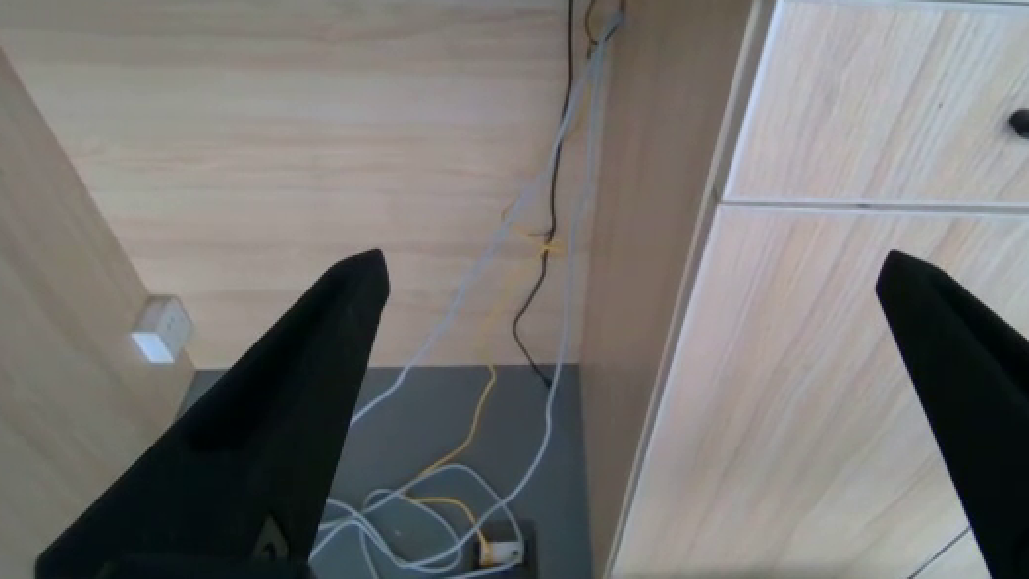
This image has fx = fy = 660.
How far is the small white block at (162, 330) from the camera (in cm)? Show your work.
Actual size ~ 11.3 cm
Endpoints: (147, 360), (178, 299)
Apparent size = sqrt((178 - 147)**2 + (360 - 299)**2) = 68 px
Distance from the camera = focal length * actual size / apparent size = 660 * 11.3 / 68 = 109.7 cm
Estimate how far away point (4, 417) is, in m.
0.837
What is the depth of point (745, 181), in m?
0.403
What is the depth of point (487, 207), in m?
1.043
